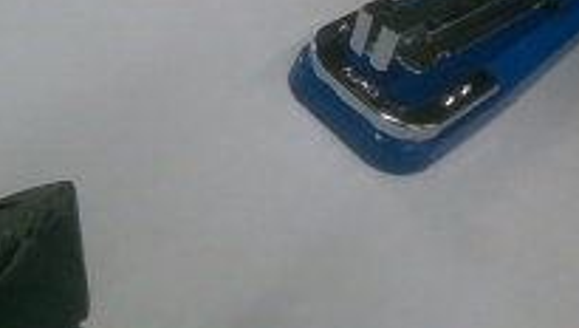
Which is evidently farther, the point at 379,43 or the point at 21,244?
the point at 379,43

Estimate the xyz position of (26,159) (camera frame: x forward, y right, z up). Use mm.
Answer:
(177, -75, 1)

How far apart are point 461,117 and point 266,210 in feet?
0.234

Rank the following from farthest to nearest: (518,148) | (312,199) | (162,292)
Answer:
(518,148) → (312,199) → (162,292)

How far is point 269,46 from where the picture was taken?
0.725ft

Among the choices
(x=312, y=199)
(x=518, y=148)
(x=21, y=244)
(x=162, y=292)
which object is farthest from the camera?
(x=518, y=148)

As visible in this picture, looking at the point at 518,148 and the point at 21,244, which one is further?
the point at 518,148

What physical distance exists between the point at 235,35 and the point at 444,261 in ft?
0.356

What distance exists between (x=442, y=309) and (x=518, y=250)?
0.034m

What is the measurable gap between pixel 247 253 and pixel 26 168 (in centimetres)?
6.8

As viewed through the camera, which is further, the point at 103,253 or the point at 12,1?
the point at 12,1

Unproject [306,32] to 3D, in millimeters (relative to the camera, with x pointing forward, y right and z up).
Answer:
(228, 6, 49)

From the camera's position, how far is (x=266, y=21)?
229 mm

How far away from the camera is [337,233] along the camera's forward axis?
0.579 feet

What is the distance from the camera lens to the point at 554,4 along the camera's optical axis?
0.765ft

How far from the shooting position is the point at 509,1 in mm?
212

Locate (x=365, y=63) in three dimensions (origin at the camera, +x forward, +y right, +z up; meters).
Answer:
(0.196, 0.024, 0.032)

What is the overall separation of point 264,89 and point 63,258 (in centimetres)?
13.1

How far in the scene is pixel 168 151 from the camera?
0.610ft

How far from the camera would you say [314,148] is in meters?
0.194

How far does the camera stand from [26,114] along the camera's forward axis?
0.187 m

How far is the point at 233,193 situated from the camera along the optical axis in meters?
0.180

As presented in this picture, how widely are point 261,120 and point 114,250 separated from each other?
0.207 ft
